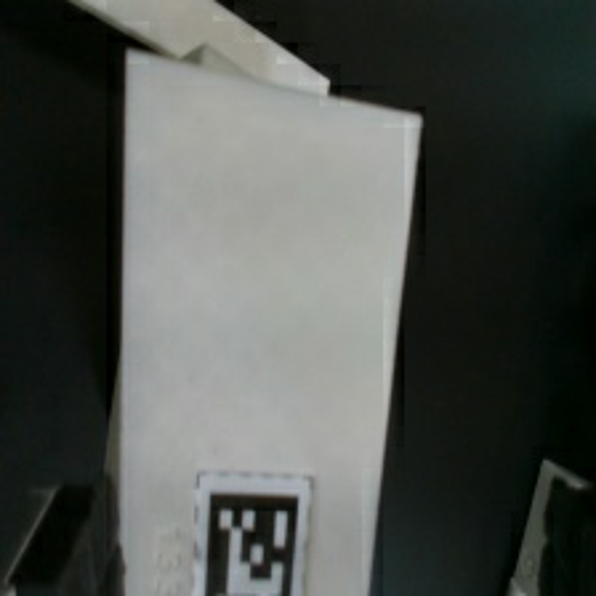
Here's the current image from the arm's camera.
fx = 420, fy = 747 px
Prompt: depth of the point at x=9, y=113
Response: Around 0.210m.

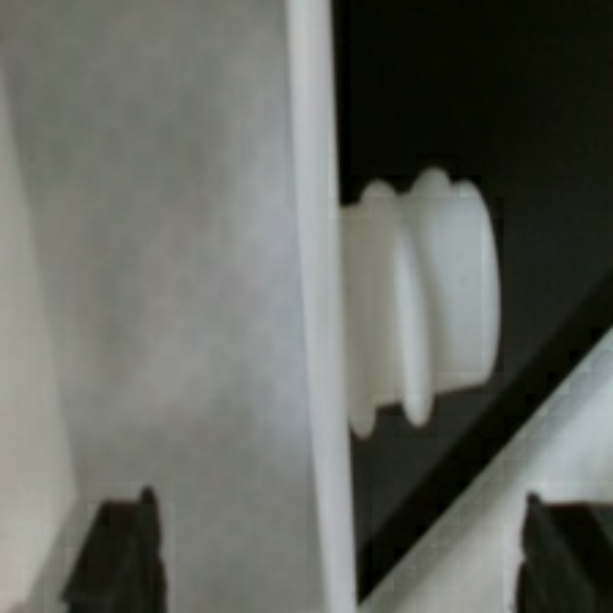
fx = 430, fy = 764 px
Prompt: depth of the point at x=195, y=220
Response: Around 0.097m.

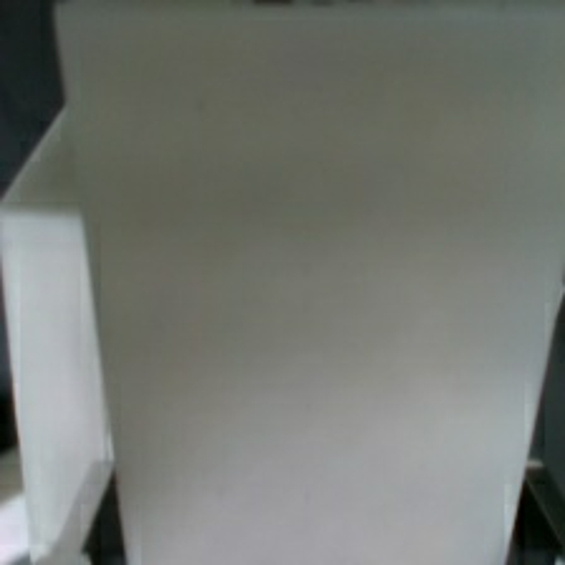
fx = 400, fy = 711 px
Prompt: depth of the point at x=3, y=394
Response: Around 0.223m.

